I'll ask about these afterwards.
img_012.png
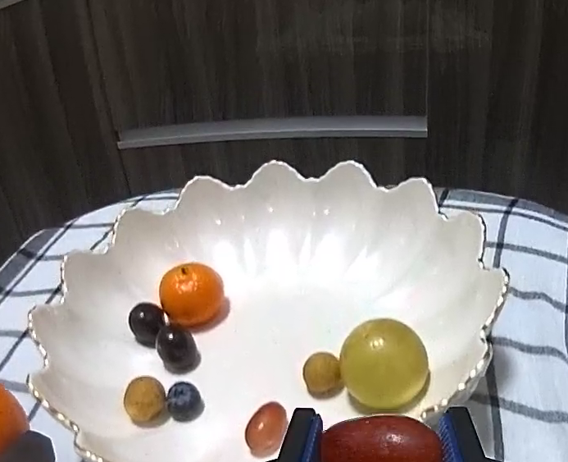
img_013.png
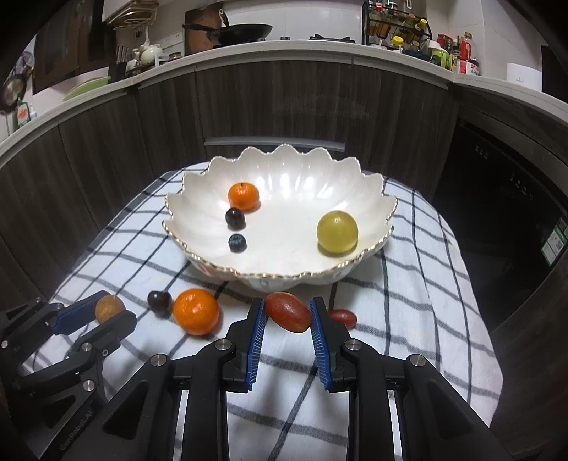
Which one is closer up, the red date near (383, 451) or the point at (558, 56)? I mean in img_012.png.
red date near (383, 451)
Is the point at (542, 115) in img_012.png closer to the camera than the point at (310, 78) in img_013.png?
no
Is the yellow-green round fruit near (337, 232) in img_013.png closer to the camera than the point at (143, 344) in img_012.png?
yes
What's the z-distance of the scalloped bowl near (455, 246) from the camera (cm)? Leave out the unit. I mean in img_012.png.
30.7
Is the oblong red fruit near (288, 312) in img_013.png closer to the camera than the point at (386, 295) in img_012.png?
yes
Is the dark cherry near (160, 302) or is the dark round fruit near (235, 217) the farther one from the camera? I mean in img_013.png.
dark round fruit
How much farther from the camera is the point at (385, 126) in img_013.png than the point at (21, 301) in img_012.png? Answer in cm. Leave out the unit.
22.9
